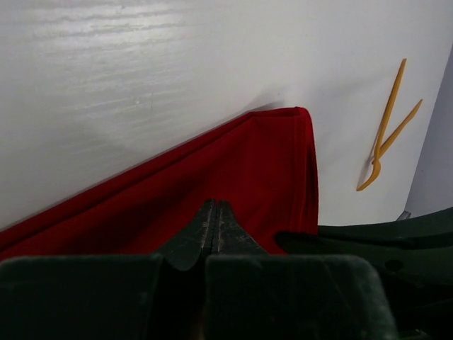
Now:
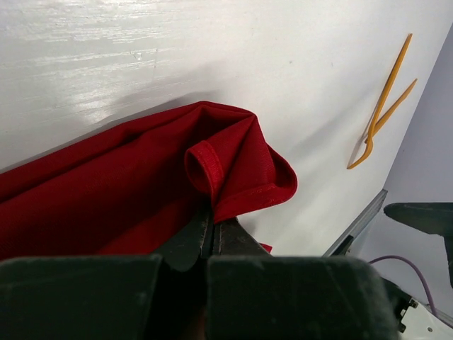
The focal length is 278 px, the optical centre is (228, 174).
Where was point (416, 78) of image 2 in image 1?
[421, 99]
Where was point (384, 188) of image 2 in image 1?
[406, 210]
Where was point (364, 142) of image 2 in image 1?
[371, 163]
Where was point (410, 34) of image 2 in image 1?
[404, 59]
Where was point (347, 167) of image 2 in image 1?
[356, 189]
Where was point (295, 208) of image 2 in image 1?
hidden
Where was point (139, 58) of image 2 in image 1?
[137, 101]
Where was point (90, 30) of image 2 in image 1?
[97, 84]
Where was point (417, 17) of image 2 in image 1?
[409, 44]
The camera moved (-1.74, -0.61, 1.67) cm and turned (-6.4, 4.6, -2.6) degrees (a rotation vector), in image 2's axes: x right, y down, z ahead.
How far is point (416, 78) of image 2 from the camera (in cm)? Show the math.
In image 1: (421, 99)
Lens distortion: small
Without the rotation = (421, 99) rotated by (6.4, -4.6, 2.6) degrees = (399, 78)
Parallax in x = 399 − 416 = -17 px
Pixels from centre = 399 − 228 = 171 px
Depth = (focal length × move right − pixels from centre × move ahead) / parallax = (278 × (-1.74) − 171 × 1.67) / (-17) = (-483.72 − 285.57) / (-17) = -769.29 / (-17) = 45.3 cm
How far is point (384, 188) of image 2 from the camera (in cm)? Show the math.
In image 1: (406, 210)
Lens distortion: small
Without the rotation = (406, 210) rotated by (6.4, -4.6, 2.6) degrees = (374, 185)
Parallax in x = 374 − 384 = -10 px
Pixels from centre = 374 − 228 = 146 px
Depth = (focal length × move right − pixels from centre × move ahead) / parallax = (278 × (-1.74) − 146 × 1.67) / (-10) = (-483.72 − 243.82) / (-10) = -727.54 / (-10) = 72.8 cm
